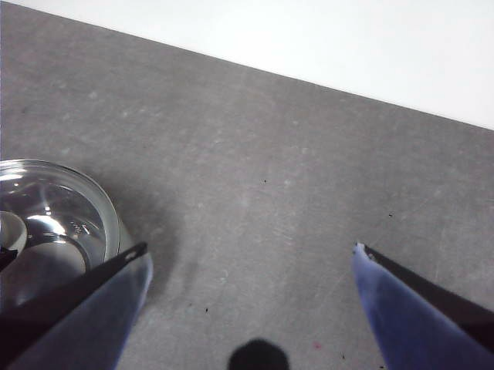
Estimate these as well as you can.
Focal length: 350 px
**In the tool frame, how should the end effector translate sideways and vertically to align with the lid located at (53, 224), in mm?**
267 millimetres to the left and 149 millimetres down

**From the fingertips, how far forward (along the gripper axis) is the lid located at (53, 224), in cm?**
around 30.4 centimetres

